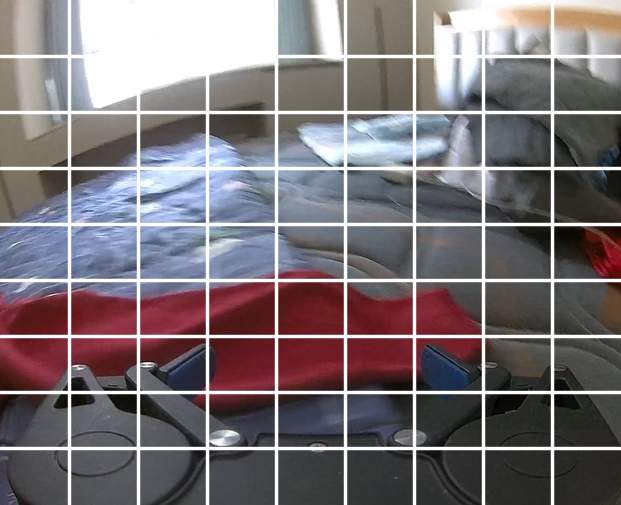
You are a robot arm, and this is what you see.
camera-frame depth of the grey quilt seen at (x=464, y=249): 35.3 cm
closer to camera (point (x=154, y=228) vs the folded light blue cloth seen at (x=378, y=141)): Point (x=154, y=228)
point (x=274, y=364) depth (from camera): 19.4 cm
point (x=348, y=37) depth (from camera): 156.5 cm
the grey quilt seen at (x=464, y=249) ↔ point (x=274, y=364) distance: 27.2 cm
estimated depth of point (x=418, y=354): 20.7 cm
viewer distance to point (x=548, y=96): 29.6 cm
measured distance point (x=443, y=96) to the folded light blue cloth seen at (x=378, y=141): 77.7 cm
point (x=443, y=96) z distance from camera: 132.3 cm
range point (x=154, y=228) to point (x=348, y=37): 174.4 cm
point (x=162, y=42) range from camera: 170.6 cm
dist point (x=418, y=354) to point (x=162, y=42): 244.3 cm
